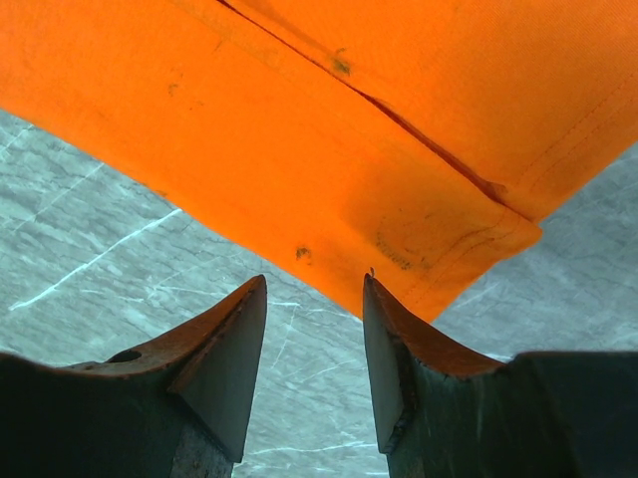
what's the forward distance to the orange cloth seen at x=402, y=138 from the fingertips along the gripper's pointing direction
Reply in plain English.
Roughly 54 mm.
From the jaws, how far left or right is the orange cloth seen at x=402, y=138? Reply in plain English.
Roughly 36 mm to the right.
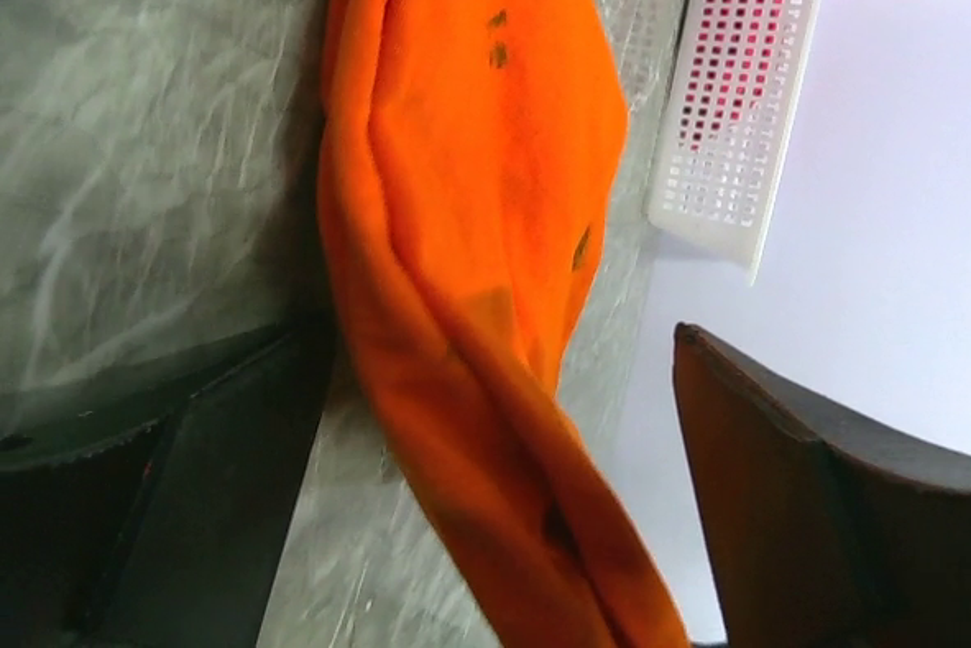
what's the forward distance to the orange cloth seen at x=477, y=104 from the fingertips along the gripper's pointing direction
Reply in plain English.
Roughly 40 mm.
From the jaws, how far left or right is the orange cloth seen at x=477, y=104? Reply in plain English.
Roughly 5 mm to the left.
